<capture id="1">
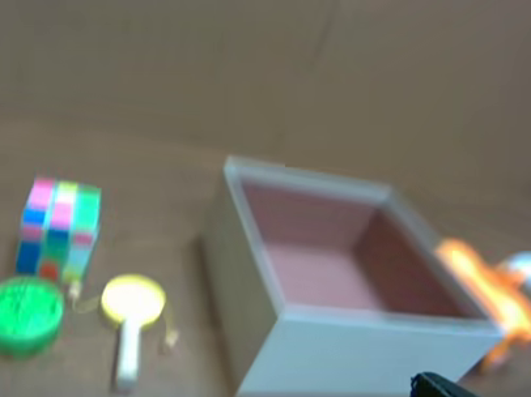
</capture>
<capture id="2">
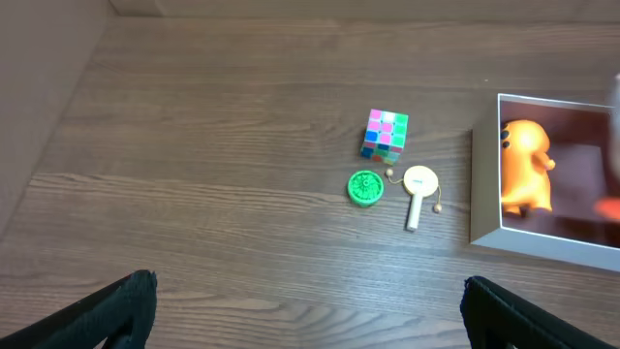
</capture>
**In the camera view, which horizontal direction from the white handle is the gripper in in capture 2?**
left

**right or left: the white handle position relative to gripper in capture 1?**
left

